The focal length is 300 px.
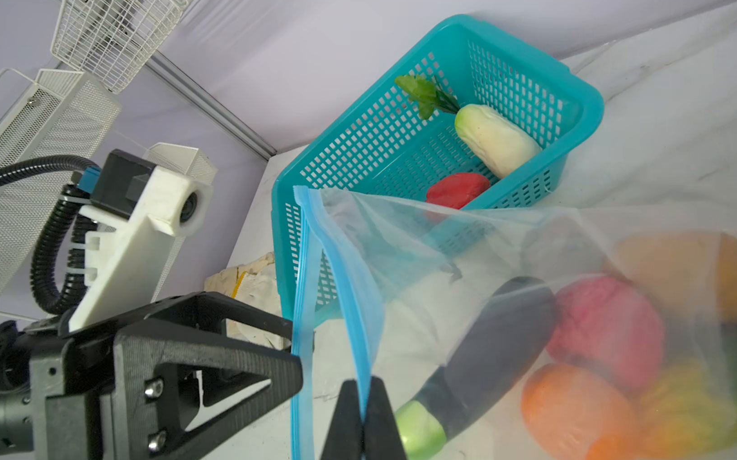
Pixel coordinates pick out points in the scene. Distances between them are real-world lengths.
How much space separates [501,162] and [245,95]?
1.846 feet

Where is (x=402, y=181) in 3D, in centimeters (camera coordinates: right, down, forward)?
(5.0, -7.0, 46.5)

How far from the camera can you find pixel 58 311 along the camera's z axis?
0.163 metres

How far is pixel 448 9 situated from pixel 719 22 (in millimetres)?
272

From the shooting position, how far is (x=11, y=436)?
0.136 metres

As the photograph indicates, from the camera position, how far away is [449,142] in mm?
442

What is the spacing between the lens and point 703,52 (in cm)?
30.4

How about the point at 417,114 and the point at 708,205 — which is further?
the point at 417,114

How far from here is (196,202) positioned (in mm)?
172

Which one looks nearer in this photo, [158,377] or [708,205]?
[158,377]

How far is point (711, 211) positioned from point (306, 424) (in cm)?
33.9

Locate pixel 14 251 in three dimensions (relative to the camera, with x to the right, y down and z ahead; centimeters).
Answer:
(-45.4, 2.5, 37.5)

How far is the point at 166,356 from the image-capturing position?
0.424 ft

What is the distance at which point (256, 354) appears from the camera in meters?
0.142

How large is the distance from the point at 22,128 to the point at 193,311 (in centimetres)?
53.6

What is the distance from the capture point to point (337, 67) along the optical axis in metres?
0.528

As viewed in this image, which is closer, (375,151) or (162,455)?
(162,455)
